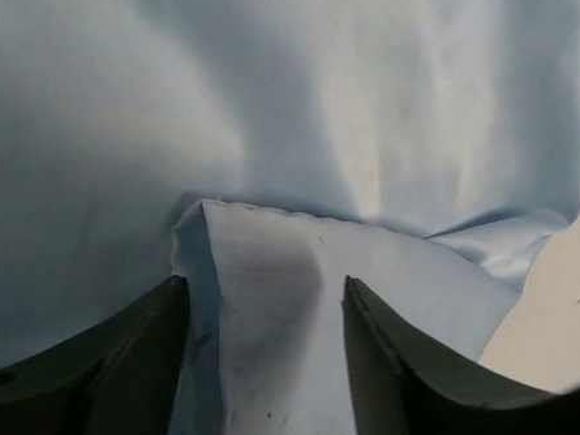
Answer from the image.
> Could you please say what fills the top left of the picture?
Pale blue-grey fabric
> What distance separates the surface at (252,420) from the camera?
0.150 m
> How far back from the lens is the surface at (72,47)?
0.128 m
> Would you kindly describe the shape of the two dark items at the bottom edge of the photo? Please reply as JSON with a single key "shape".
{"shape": "tapered"}
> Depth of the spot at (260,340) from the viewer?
0.157 m
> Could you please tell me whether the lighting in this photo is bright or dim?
The lighting is fairly dim, with soft shadows across the scene.
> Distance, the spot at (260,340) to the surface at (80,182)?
0.070 m
